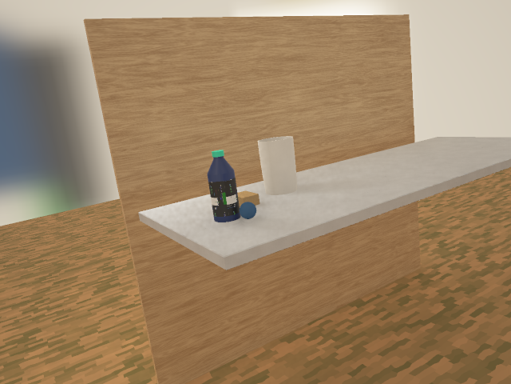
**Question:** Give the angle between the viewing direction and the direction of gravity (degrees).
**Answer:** 78 deg

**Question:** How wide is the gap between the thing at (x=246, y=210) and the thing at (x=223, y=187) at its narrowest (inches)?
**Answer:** 0.3 in

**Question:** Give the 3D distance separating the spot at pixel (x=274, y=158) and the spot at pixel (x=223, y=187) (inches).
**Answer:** 10.2 in

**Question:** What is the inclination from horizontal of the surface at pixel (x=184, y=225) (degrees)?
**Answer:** 0 deg

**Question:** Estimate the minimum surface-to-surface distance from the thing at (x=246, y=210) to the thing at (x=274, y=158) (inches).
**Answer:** 8.3 in

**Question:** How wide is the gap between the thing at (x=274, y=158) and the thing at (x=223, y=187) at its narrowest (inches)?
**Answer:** 7.6 in

